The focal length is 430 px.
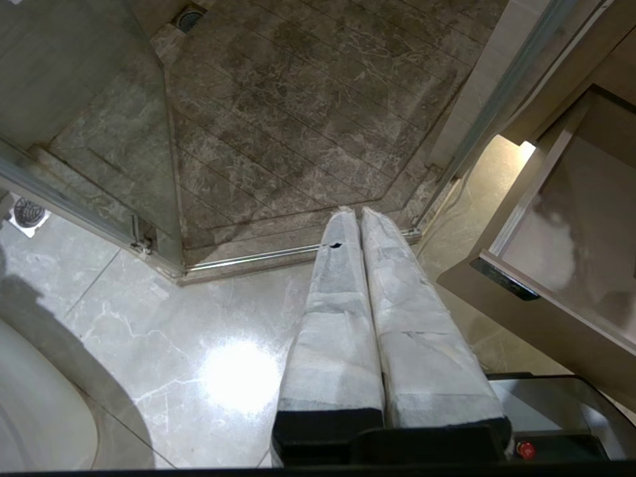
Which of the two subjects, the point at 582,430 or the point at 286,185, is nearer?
the point at 582,430

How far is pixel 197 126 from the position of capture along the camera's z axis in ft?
3.55

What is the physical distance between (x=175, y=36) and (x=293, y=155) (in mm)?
474

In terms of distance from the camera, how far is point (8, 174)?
0.42 metres

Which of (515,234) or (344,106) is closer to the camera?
(515,234)

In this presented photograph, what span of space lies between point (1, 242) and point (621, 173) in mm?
1330

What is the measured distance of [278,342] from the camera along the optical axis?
951mm

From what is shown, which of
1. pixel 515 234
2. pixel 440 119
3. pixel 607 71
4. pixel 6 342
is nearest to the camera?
pixel 607 71

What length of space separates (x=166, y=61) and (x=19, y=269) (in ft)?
2.06

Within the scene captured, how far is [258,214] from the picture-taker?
102.1 cm

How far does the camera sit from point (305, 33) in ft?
3.77

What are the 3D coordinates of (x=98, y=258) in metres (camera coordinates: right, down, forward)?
(-0.515, 0.047, 1.009)

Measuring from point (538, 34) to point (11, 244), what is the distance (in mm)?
1144

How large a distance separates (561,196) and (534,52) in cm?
32.3

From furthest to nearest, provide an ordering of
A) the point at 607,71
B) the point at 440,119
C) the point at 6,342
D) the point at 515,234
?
1. the point at 440,119
2. the point at 6,342
3. the point at 515,234
4. the point at 607,71

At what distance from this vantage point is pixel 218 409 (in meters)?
0.92

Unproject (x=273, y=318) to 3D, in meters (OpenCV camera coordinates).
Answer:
(-0.101, 0.179, 0.968)

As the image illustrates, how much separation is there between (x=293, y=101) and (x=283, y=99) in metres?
0.02

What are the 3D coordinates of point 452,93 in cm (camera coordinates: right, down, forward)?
(33.6, -36.7, 108.8)

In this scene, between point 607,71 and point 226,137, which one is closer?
point 607,71

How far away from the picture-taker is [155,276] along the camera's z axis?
39.23 inches

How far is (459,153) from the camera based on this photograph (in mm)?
806

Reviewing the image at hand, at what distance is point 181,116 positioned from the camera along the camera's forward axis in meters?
1.09
